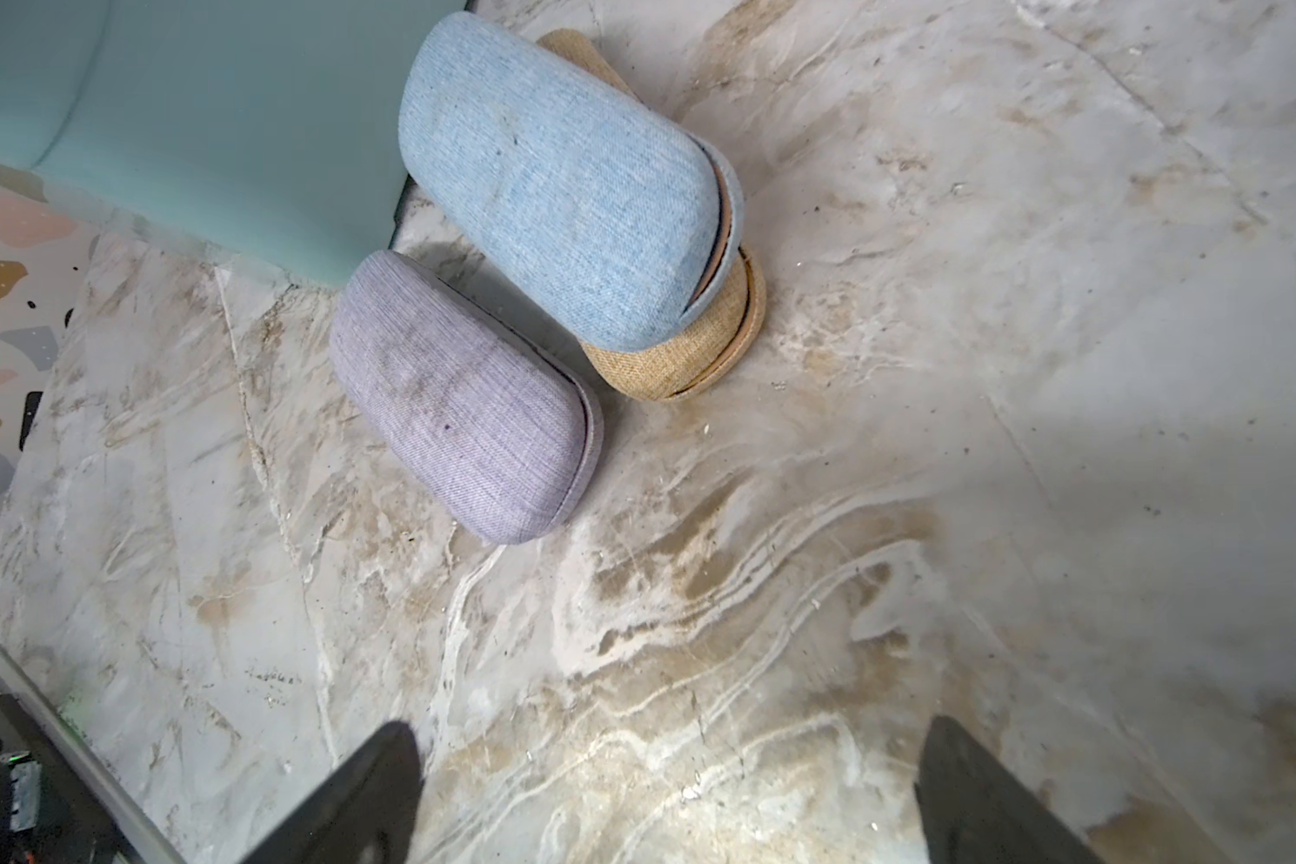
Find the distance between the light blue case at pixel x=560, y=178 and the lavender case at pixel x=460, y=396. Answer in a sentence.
The light blue case at pixel x=560, y=178 and the lavender case at pixel x=460, y=396 sit about 3 inches from each other.
